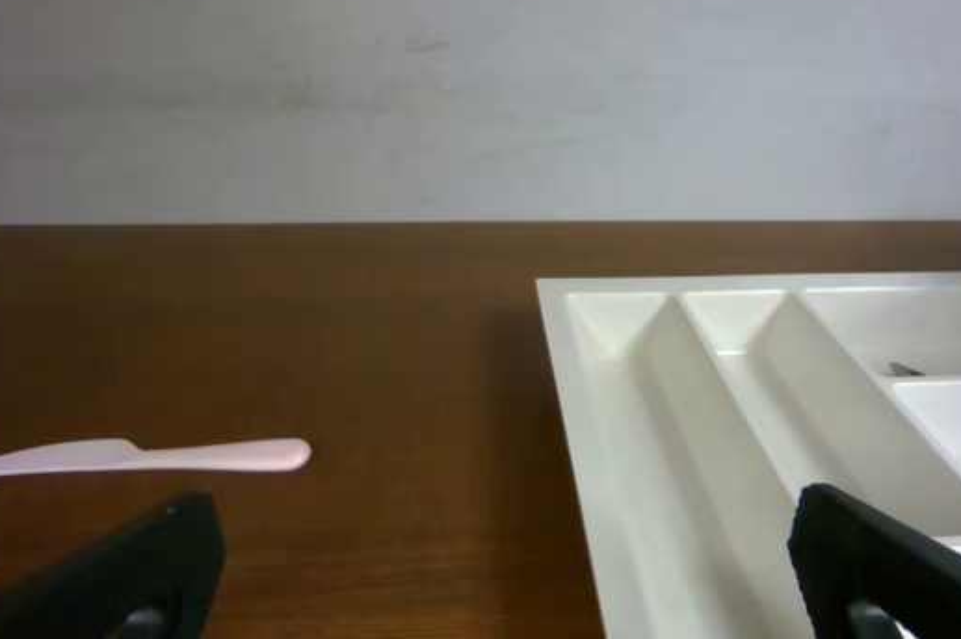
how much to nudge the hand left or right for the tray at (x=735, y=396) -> Approximately 11.8 centimeters right.
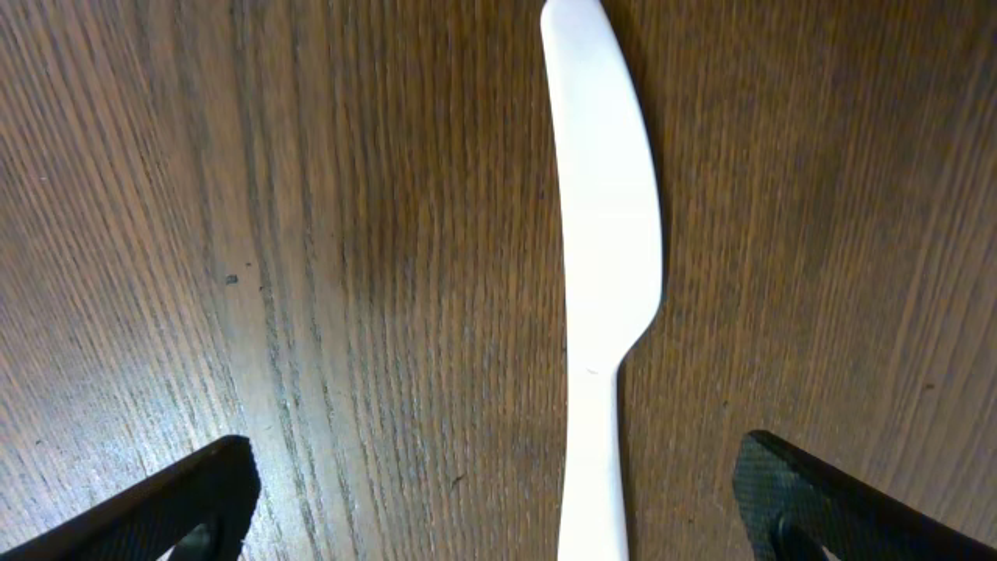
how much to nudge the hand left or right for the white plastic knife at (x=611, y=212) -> Approximately 2.6 centimeters right.
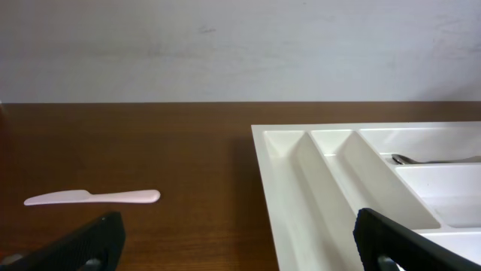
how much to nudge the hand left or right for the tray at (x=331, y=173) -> Approximately 11.7 centimeters right.
